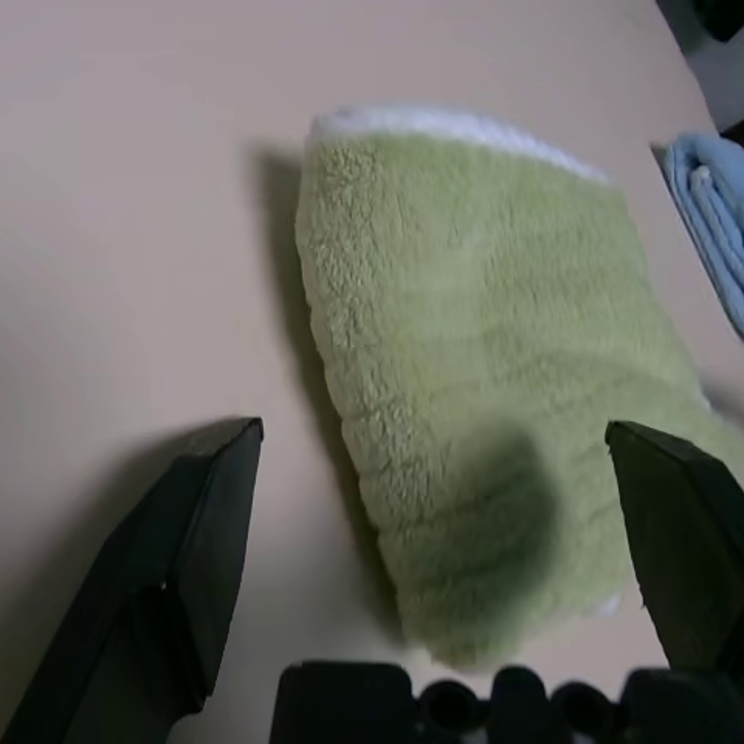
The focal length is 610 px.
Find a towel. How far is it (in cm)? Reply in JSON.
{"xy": [489, 321], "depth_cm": 14.9}
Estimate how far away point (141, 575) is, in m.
0.071
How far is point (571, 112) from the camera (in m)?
0.365
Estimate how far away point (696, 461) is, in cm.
9.5
